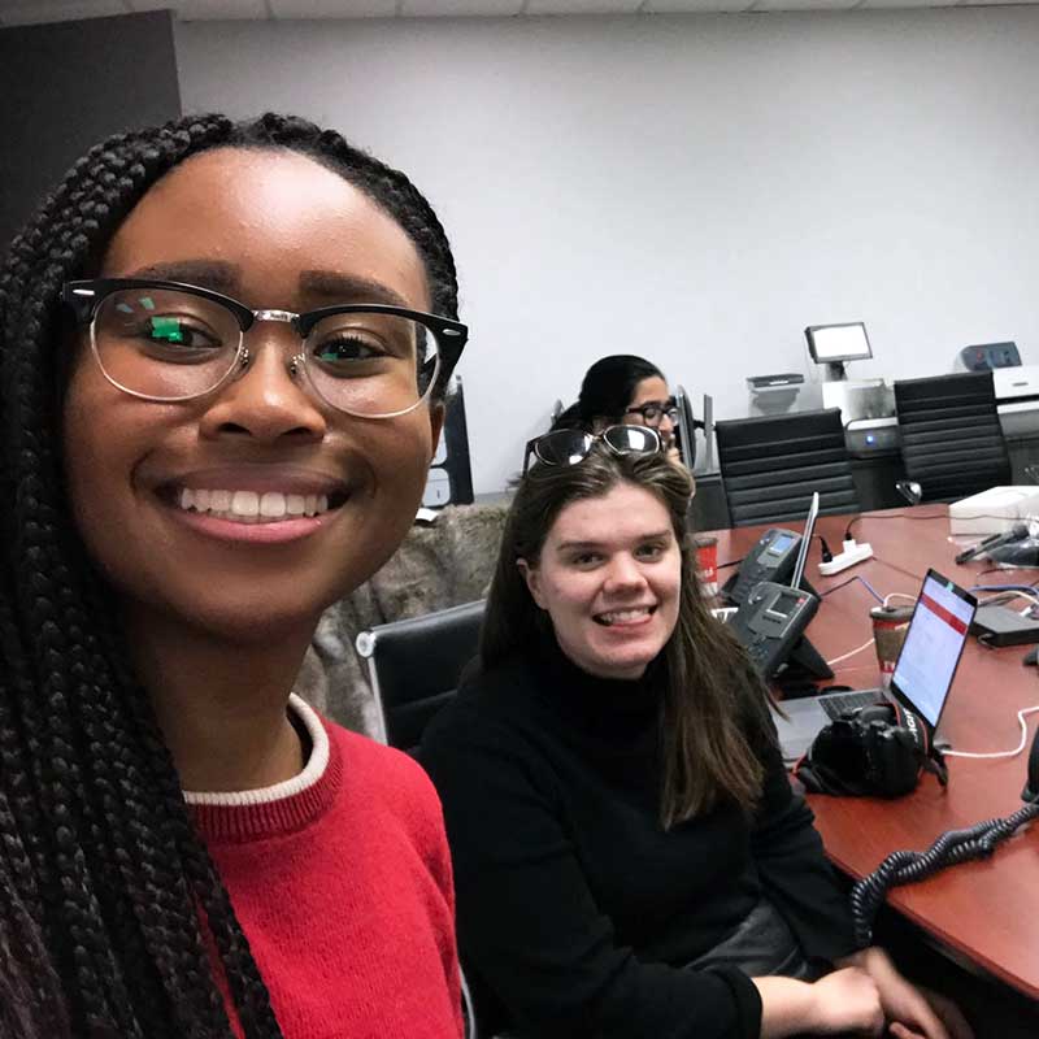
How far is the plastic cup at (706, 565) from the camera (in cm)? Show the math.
Opposite edges: (706, 534), (708, 598)
Physical size parallel to the image plane ≈ 18.4 cm
Apparent size = √((708 - 706)² + (598 - 534)²) = 64 px
Focal length ≈ 860 px
Depth = focal length × physical size / apparent size = 860 × 18.4 / 64 = 247.2 cm
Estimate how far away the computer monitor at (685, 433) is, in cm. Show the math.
Opposite edges: (683, 387), (687, 468)
Physical size parallel to the image plane ≈ 32.6 cm
Apparent size = √((687 - 683)² + (468 - 387)²) = 81 px
Depth = focal length × physical size / apparent size = 860 × 32.6 / 81 = 346.1 cm
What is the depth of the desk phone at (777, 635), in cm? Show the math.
Opposite edges: (816, 595), (756, 671)
Physical size parallel to the image plane ≈ 19.4 cm
Apparent size = √((816 - 756)² + (671 - 595)²) = 97 px
Depth = focal length × physical size / apparent size = 860 × 19.4 / 97 = 172.0 cm
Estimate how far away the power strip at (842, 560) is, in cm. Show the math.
Opposite edges: (818, 569), (870, 544)
Physical size parallel to the image plane ≈ 18.2 cm
Apparent size = √((870 - 818)² + (569 - 544)²) = 58 px
Depth = focal length × physical size / apparent size = 860 × 18.2 / 58 = 269.9 cm
